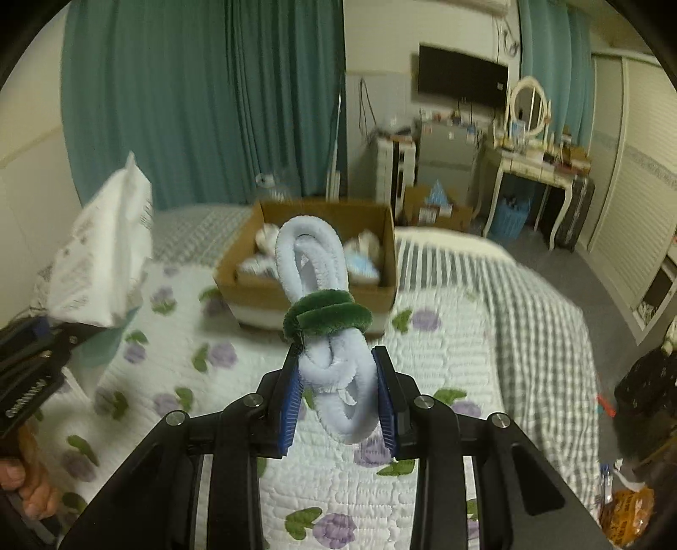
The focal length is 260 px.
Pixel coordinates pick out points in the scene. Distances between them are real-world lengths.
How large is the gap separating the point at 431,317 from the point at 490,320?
0.310 feet

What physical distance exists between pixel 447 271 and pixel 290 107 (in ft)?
6.77

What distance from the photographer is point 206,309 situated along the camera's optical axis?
1.270 feet

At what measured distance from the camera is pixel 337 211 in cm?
41.5

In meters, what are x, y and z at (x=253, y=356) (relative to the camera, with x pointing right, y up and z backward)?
(-0.119, -0.103, -0.344)

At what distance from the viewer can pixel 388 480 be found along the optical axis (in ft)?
0.71

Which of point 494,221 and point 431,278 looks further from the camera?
point 494,221

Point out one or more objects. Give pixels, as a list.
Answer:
- quilt (398,504)

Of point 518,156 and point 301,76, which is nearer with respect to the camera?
point 518,156

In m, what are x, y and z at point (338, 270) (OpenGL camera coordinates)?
(0.000, 0.006, -0.116)

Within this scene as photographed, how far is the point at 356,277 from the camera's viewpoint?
1.106ft

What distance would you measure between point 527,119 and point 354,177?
5.335 ft

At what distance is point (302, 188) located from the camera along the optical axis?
2.23 metres

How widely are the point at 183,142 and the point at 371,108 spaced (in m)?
1.39

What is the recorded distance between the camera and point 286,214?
421 millimetres

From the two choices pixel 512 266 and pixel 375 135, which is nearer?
pixel 512 266

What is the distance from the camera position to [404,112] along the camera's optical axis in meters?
1.66

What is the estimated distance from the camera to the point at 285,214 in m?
0.42
